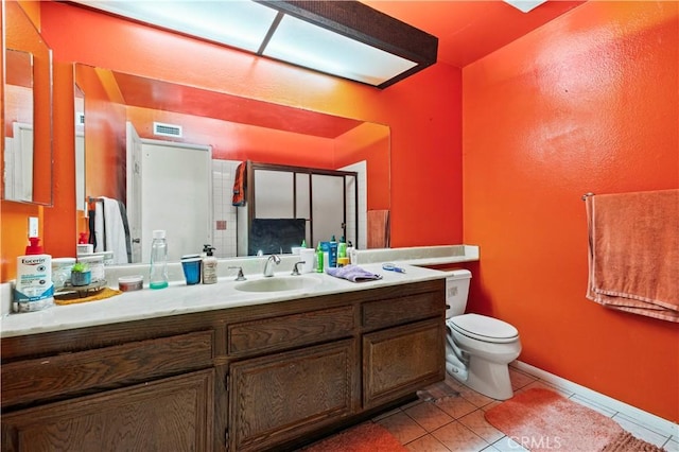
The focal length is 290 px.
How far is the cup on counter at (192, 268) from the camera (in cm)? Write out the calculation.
Edges: (191, 255), (191, 285)
Actual size ~ 14.6 cm
Size in the image = 285 - 255 = 30 px
Distance from the camera = focal length * actual size / size in the image = 290 * 14.6 / 30 = 141.1 cm
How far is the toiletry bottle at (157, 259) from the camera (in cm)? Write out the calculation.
Edges: (158, 230), (158, 289)
Actual size ~ 29.1 cm
Size in the image = 289 - 230 = 59 px
Distance from the camera = focal length * actual size / size in the image = 290 * 29.1 / 59 = 143.0 cm
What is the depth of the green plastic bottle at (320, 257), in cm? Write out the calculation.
Edges: (319, 242), (320, 272)
Actual size ~ 18.7 cm
Size in the image = sqrt((320 - 319)**2 + (272 - 242)**2) = 30 px
Distance from the camera = focal length * actual size / size in the image = 290 * 18.7 / 30 = 180.8 cm
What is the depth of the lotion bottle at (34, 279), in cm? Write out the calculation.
Edges: (34, 237), (33, 311)
Actual size ~ 26.4 cm
Size in the image = sqrt((34 - 33)**2 + (311 - 237)**2) = 74 px
Distance from the camera = focal length * actual size / size in the image = 290 * 26.4 / 74 = 103.5 cm
